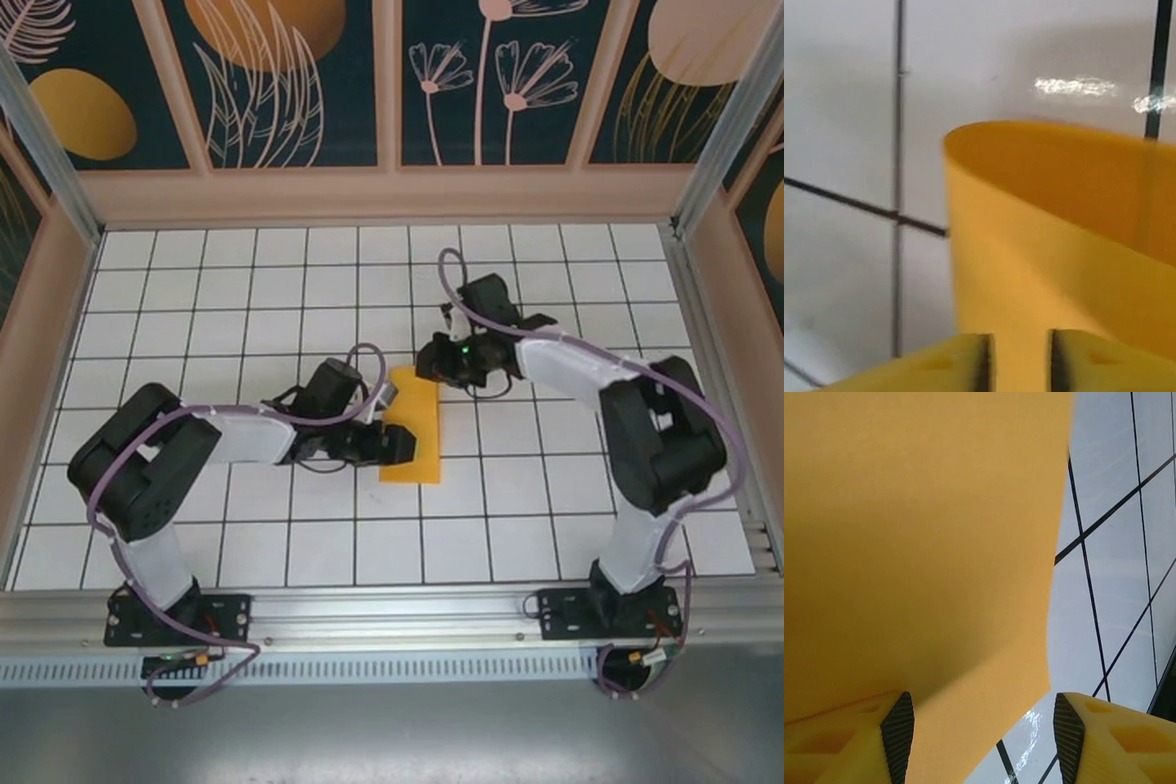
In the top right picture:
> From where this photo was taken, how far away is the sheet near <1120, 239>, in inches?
About 6.1 in
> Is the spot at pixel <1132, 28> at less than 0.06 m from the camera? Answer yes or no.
No
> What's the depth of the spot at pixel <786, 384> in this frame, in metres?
About 0.298 m
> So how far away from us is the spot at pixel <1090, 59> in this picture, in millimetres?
About 150 mm
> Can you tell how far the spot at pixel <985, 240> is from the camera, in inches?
About 6.7 in
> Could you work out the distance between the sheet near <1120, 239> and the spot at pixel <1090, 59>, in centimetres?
About 5.2 cm
